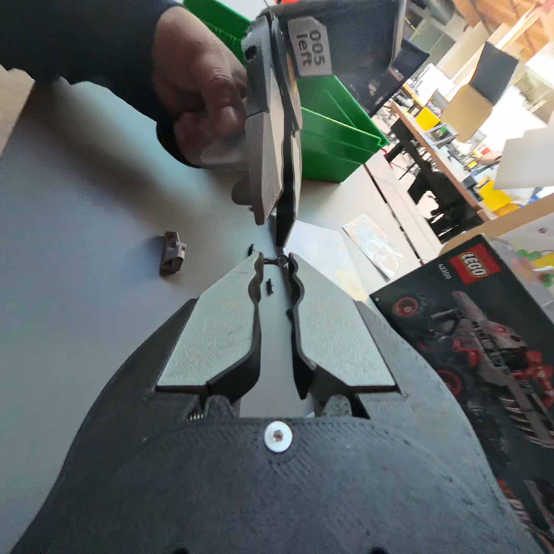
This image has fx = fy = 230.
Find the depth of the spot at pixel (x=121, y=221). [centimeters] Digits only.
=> 19.9
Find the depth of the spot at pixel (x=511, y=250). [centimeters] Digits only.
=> 25.4
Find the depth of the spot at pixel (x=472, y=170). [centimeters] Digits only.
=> 186.2
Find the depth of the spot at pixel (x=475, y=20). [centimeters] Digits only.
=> 479.3
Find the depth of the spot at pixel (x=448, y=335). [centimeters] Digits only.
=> 24.1
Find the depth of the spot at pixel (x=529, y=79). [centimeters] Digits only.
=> 440.7
